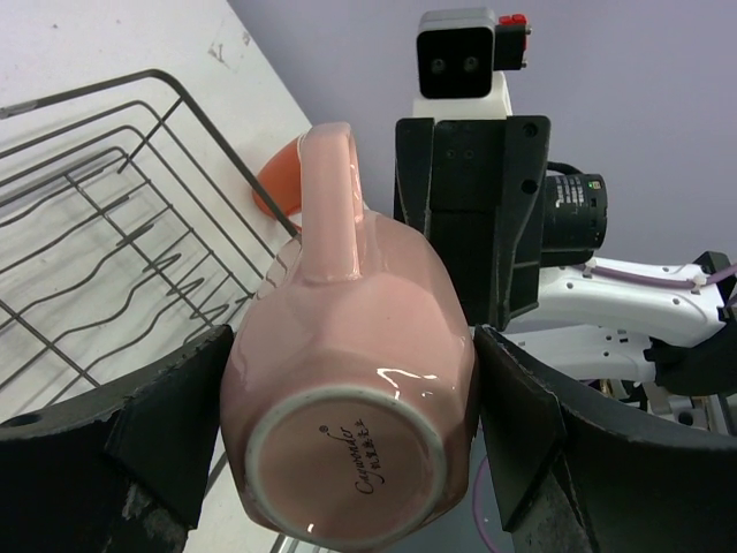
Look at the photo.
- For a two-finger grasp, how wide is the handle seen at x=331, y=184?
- 1.9 cm
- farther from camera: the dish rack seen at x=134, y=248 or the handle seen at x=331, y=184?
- the dish rack
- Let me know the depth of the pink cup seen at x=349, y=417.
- 10.7 cm
